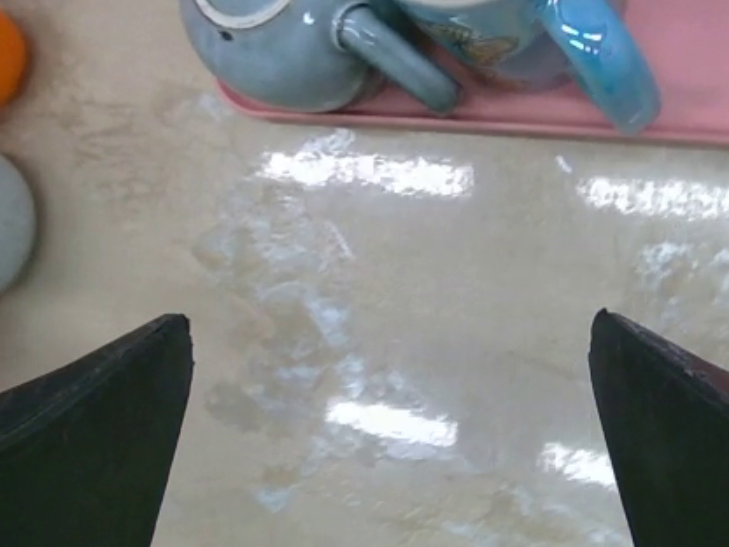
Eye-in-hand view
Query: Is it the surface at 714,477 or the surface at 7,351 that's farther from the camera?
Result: the surface at 7,351
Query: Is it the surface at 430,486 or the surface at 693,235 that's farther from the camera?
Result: the surface at 430,486
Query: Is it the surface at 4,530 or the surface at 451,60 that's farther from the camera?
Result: the surface at 451,60
